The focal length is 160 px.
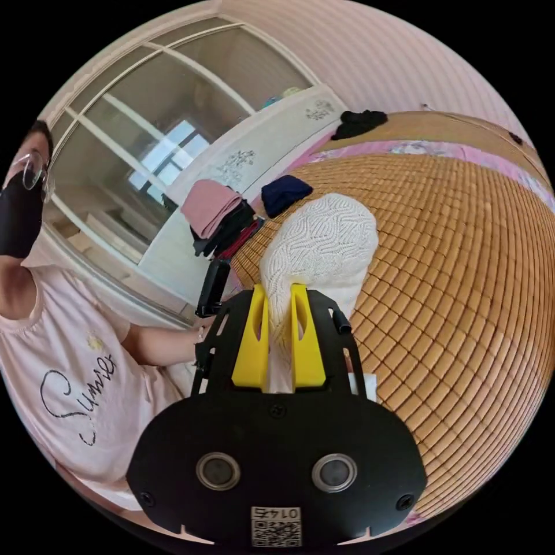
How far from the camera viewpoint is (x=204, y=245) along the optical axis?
0.61 meters

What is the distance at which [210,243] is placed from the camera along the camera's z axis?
609 mm
